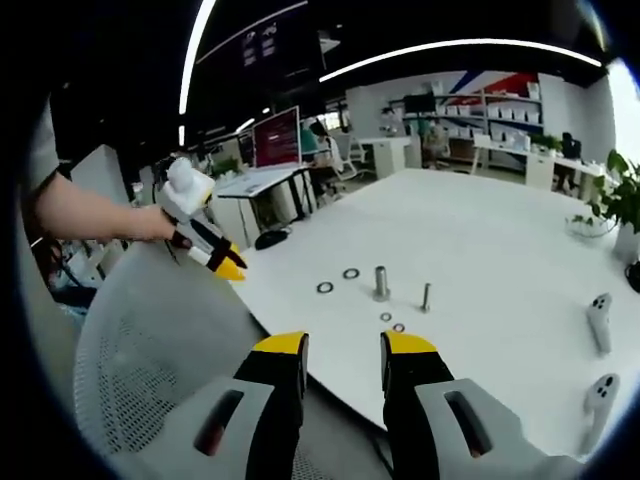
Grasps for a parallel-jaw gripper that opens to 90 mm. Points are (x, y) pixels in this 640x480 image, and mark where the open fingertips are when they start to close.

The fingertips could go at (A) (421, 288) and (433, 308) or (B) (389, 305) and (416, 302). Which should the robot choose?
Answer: A

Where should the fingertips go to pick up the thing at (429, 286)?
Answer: [[420, 290], [433, 307]]

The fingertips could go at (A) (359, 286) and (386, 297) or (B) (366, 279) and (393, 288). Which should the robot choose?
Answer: B

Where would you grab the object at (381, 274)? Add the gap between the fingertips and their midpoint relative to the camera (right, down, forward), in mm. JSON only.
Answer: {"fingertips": [[365, 286], [398, 279]], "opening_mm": 61, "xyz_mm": [81, 73, 362]}

